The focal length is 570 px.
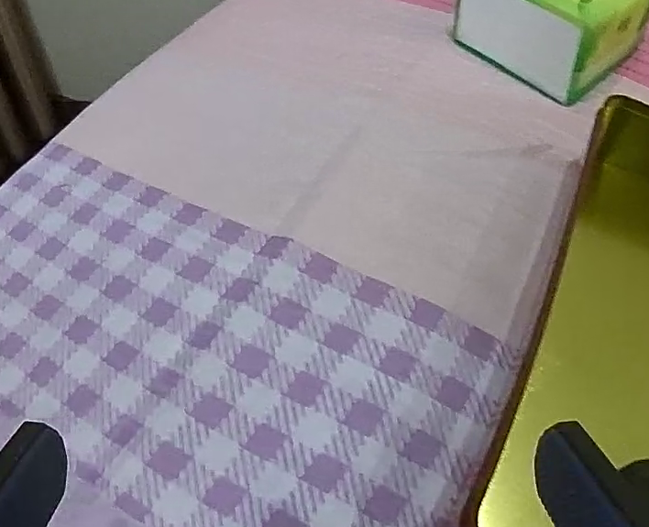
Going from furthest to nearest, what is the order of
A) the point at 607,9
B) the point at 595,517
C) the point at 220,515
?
the point at 607,9
the point at 220,515
the point at 595,517

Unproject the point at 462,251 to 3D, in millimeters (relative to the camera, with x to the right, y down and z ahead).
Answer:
(67, -6, 268)

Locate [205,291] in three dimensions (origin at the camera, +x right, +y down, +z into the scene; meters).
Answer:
(-0.055, 0.013, 0.260)

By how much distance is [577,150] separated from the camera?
311 millimetres

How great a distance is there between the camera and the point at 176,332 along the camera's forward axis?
24.7 cm

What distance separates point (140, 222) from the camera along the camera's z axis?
287mm

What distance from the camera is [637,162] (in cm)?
29.1

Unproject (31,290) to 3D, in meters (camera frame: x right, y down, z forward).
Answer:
(-0.150, 0.014, 0.263)

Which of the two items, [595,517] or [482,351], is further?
[482,351]

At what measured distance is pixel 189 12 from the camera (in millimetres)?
758

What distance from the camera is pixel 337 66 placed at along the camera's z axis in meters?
0.366

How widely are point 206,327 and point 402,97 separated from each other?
19.2 cm

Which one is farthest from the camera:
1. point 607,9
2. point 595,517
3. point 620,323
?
point 607,9

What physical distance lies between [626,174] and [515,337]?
14.0 cm

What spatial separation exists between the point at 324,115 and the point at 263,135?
39mm

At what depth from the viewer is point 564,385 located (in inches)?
8.93

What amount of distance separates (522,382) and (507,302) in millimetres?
79

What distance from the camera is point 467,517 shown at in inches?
6.04

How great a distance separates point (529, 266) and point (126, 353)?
19.3 cm

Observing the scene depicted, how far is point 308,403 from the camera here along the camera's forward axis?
0.740 feet

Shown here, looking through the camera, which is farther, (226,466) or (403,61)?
(403,61)

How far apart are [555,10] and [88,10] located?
2.745ft
